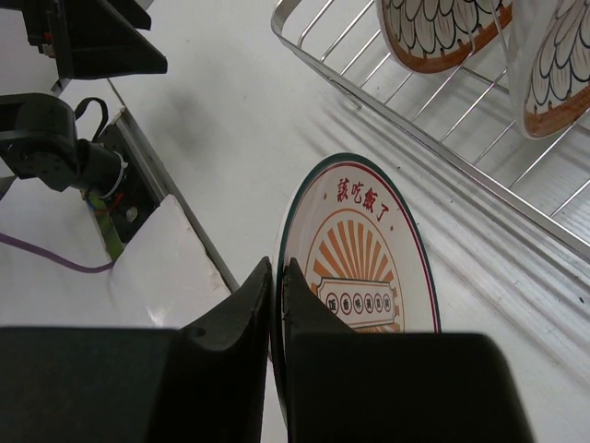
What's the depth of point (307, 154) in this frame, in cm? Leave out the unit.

34.8

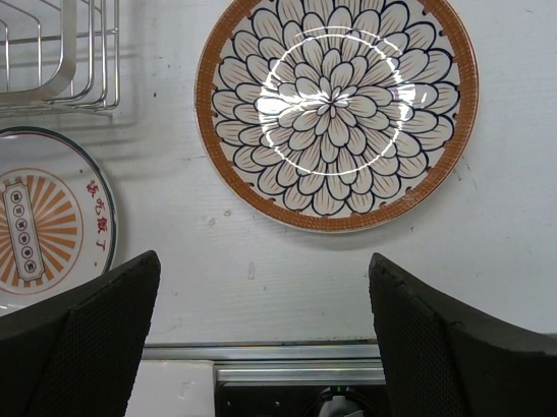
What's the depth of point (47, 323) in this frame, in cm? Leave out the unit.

7.9

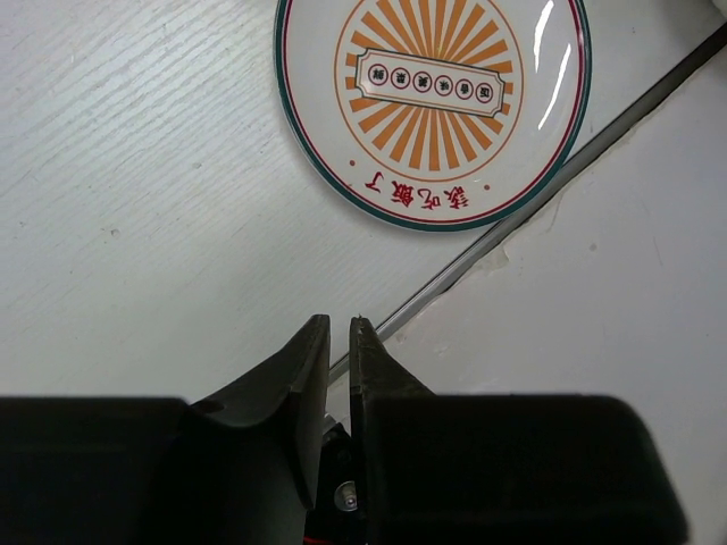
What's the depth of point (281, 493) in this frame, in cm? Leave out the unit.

6.3

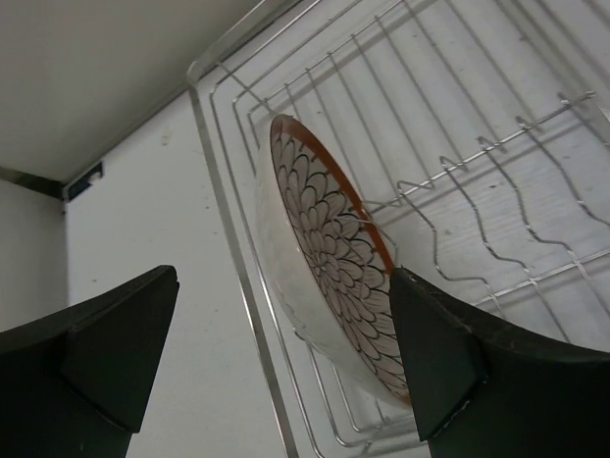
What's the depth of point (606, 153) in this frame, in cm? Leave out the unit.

29.7

